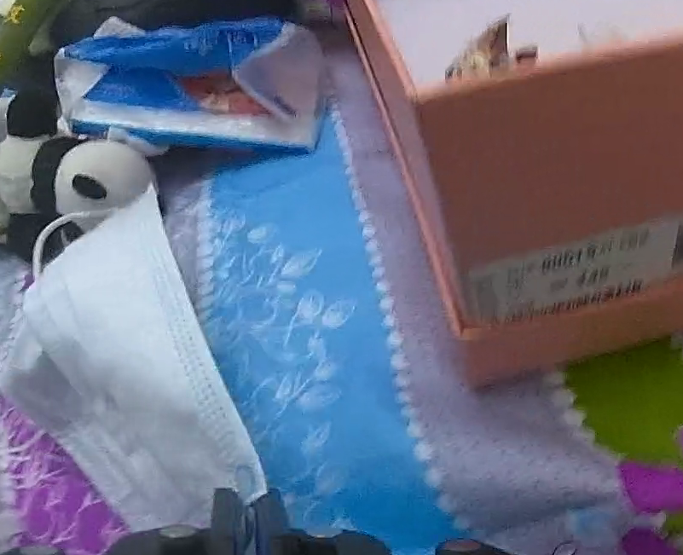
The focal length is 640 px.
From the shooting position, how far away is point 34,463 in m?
0.244

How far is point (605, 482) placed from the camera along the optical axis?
0.178 metres

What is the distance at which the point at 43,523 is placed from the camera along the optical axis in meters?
0.222

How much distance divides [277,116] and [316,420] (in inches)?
7.25

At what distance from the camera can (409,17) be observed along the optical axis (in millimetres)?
401

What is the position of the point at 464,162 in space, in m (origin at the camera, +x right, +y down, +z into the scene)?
(0.030, -0.028, 0.149)

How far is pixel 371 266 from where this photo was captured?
26.7 cm

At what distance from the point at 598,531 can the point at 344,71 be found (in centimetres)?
29.6

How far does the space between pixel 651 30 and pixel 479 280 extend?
0.859 ft

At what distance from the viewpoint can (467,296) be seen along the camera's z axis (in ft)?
0.608

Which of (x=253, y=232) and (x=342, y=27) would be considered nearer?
(x=253, y=232)

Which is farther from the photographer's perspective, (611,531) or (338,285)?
(338,285)

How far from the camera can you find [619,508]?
0.171 metres

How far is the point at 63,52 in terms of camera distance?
1.107 feet

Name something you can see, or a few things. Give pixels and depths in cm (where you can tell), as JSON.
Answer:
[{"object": "orange box", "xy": [610, 106], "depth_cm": 13.9}, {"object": "white face mask", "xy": [132, 355]}]

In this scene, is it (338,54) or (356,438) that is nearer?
(356,438)

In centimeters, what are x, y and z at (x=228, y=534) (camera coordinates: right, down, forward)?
(-2.0, 4.8, 11.1)

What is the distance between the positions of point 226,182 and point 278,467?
175 millimetres
